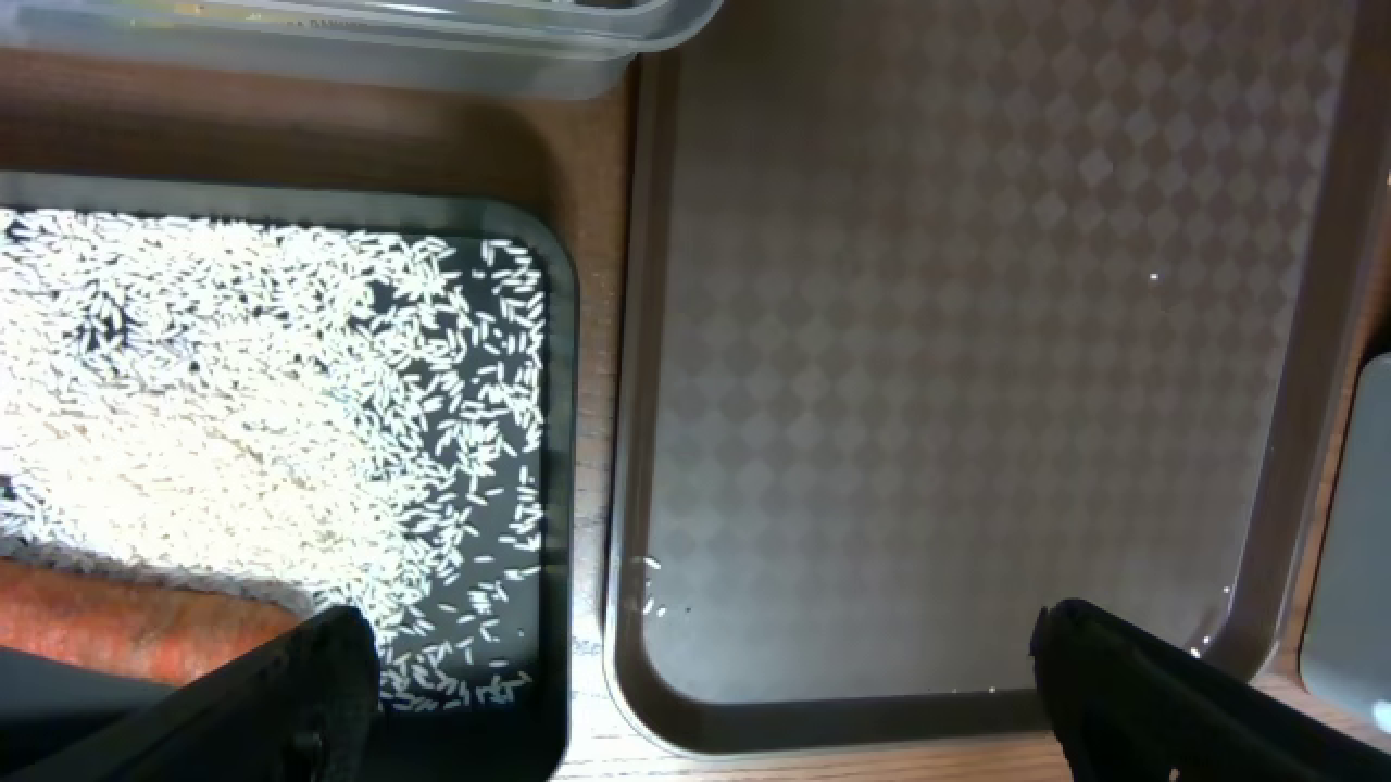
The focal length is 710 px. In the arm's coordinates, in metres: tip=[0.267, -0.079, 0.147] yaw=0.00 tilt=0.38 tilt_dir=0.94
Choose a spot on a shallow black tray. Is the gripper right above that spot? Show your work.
Shallow black tray: at (553, 435)
Going straight down, the gripper lands at: (596, 422)
Offset right in the image ≈ -0.015 m
Offset up in the image ≈ -0.004 m
Image right, in the arm's axes = (cos(yaw), sin(yaw)) = (cos(0.00), sin(0.00)) = (1.000, 0.000)
Image up, in the arm's axes = (-sin(yaw), cos(yaw)) = (0.000, 1.000)
Move = offset right × image right + offset up × image up = -0.015 × (1.000, 0.000) + (-0.004) × (0.000, 1.000) = (-0.015, -0.004) m
Target = tip + move = (0.267, -0.079) + (-0.015, -0.004) = (0.252, -0.083) m
Length of the move = √((-0.015)² + (-0.004)²) = 0.016 m
Lined up (within 0.02 m)? 0.016 < 0.02, so yes
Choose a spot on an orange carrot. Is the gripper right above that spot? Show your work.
Orange carrot: at (131, 620)
Going straight down, the gripper lands at: (596, 422)
Offset right in the image ≈ -0.140 m
Offset up in the image ≈ -0.052 m
Image right, in the arm's axes = (cos(yaw), sin(yaw)) = (cos(0.00), sin(0.00)) = (1.000, 0.000)
Image up, in the arm's axes = (-sin(yaw), cos(yaw)) = (0.000, 1.000)
Move = offset right × image right + offset up × image up = -0.140 × (1.000, 0.000) + (-0.052) × (0.000, 1.000) = (-0.140, -0.052) m
Target = tip + move = (0.267, -0.079) + (-0.140, -0.052) = (0.127, -0.131) m
Length of the move = √((-0.140)² + (-0.052)²) = 0.149 m
Lined up (within 0.02 m)? 0.149 ≥ 0.02, so no
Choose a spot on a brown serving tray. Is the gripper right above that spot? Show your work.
Brown serving tray: at (955, 326)
Going straight down, the gripper lands at: (596, 422)
Offset right in the image ≈ 0.135 m
Offset up in the image ≈ 0.032 m
Image right, in the arm's axes = (cos(yaw), sin(yaw)) = (cos(0.00), sin(0.00)) = (1.000, 0.000)
Image up, in the arm's axes = (-sin(yaw), cos(yaw)) = (0.000, 1.000)
Move = offset right × image right + offset up × image up = 0.135 × (1.000, 0.000) + 0.032 × (0.000, 1.000) = (0.135, 0.032) m
Target = tip + move = (0.267, -0.079) + (0.135, 0.032) = (0.402, -0.047) m
Length of the move = √(0.135² + 0.032²) = 0.139 m
Lined up (within 0.02 m)? 0.139 ≥ 0.02, so no
